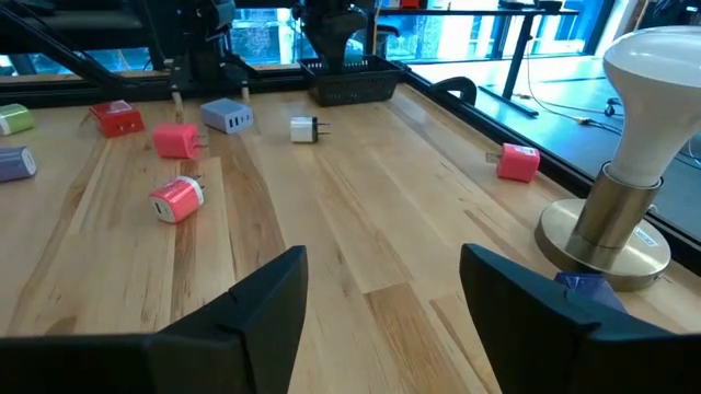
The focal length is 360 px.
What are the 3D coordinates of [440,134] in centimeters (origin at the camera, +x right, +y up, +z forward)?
(11.9, 8.9, 51.2)

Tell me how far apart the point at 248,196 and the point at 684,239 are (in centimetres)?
39.9

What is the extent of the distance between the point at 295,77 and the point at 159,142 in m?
0.307

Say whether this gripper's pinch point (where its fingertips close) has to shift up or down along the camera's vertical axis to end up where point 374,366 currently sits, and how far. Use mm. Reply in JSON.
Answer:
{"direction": "down", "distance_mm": 87}

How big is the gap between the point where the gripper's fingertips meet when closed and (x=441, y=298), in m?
0.175

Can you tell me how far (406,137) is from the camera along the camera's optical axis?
50.0 centimetres

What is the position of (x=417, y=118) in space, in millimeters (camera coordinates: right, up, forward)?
(93, 122, 559)

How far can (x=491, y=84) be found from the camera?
11.341 ft

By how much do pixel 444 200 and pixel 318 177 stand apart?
0.458 feet

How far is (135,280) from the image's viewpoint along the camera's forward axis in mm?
265

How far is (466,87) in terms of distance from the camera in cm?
61.8

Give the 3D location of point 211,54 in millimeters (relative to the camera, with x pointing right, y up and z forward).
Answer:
(-236, 229, 571)

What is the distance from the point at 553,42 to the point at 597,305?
456.2 cm

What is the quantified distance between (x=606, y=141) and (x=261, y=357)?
300.8 centimetres

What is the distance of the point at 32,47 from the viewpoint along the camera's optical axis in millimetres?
484

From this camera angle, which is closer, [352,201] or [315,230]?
[315,230]

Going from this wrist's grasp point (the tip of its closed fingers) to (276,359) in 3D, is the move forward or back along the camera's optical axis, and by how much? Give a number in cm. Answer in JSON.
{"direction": "back", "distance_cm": 3.3}

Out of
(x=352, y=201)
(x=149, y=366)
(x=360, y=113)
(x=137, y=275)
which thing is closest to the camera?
(x=149, y=366)

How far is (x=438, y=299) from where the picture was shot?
0.265 metres

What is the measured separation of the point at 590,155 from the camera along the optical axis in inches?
89.59

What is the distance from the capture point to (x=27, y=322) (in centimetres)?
23.2

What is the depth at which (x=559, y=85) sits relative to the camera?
3.556 metres

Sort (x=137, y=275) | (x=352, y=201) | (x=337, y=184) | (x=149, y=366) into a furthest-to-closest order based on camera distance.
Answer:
(x=337, y=184) > (x=352, y=201) > (x=137, y=275) > (x=149, y=366)

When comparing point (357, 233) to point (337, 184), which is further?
point (337, 184)

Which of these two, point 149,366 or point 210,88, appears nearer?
point 149,366

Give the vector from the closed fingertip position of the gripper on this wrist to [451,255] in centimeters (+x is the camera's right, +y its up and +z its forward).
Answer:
(7.0, -3.2, 19.6)

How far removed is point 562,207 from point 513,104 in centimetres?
302.0
